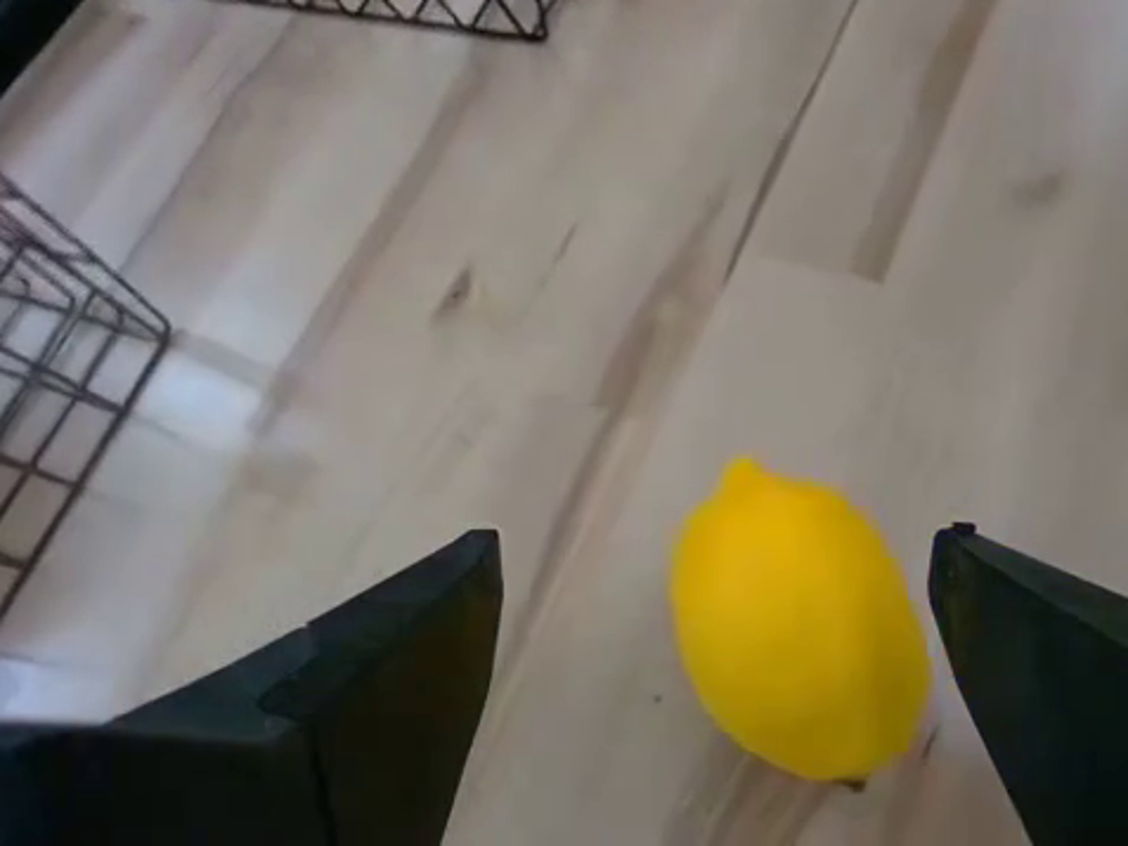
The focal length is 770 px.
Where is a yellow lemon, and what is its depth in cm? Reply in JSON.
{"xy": [798, 622], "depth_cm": 14.8}
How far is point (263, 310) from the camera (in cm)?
26.8
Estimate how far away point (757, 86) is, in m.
0.259
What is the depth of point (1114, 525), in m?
0.185
